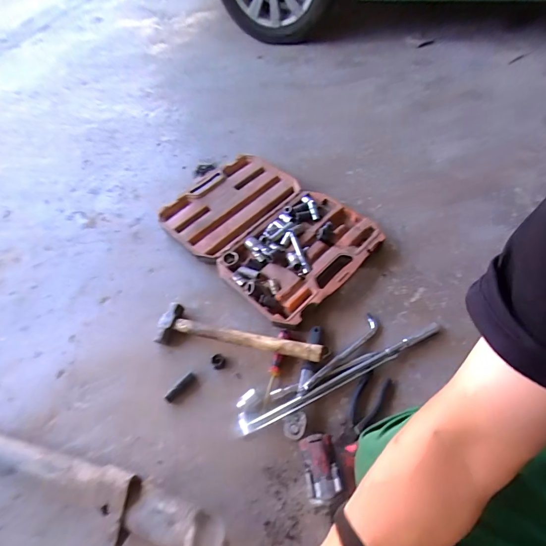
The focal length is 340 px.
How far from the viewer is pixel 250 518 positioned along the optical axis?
603mm

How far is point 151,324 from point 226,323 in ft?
0.633

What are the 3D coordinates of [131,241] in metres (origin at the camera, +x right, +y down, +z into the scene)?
(-0.420, -0.095, 0.995)

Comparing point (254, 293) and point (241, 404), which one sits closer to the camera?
point (241, 404)

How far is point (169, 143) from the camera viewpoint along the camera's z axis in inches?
49.22

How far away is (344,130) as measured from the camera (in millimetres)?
1256

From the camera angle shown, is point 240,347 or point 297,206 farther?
point 297,206

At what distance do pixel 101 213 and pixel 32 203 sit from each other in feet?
0.918

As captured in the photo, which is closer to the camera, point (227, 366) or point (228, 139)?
point (227, 366)

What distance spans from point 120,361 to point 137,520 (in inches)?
13.17

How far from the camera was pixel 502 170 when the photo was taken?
3.435 feet

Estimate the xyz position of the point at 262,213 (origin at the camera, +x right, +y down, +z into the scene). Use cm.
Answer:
(-2.9, -17.0, 96.6)

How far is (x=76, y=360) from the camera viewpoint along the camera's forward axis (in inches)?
31.46

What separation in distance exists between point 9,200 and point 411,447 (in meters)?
1.399

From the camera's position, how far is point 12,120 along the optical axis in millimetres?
1404

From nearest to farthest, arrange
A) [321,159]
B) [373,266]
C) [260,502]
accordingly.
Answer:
[260,502] → [373,266] → [321,159]

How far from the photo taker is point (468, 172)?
1058 millimetres

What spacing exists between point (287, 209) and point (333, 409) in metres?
0.531

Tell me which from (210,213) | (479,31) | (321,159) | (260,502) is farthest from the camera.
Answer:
(479,31)

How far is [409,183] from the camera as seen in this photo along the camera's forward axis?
1.027 meters

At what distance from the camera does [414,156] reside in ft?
3.632

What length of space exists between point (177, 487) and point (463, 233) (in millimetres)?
911

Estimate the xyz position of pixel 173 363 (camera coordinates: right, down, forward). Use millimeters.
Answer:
(-227, 205, 762)
